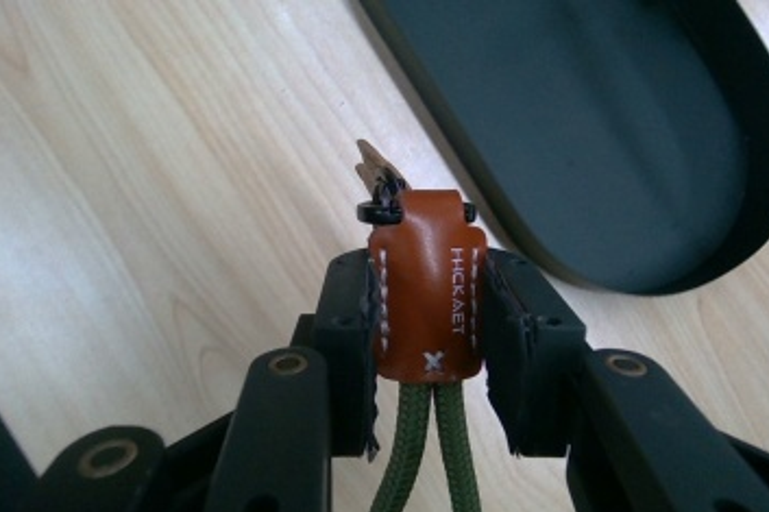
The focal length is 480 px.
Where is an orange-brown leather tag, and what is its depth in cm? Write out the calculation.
Pixel: (428, 251)
Edges: (426, 190), (426, 382)
Apparent size = 382 - 190 = 192 px
Physical size ~ 3.9 cm
Distance from the camera = focal length * physical size / apparent size = 480 * 3.9 / 192 = 9.8 cm
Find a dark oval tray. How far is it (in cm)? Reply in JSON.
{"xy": [611, 103], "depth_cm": 25.8}
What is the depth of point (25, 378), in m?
0.23
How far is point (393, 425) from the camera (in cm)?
24.1
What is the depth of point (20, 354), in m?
0.23
